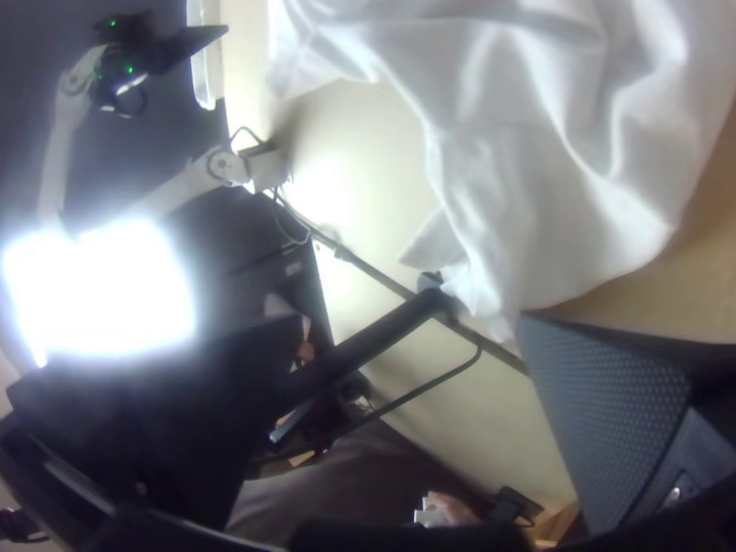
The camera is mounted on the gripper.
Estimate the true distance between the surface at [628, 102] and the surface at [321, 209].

15.6 in.

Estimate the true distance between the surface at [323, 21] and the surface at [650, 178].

13.0 in.

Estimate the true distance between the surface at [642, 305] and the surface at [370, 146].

11.0 in.

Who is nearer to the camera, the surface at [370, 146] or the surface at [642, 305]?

The surface at [642, 305].

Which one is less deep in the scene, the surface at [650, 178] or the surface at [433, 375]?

The surface at [650, 178].

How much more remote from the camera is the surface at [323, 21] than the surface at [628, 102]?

6.5 in.

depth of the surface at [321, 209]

18.6 in.

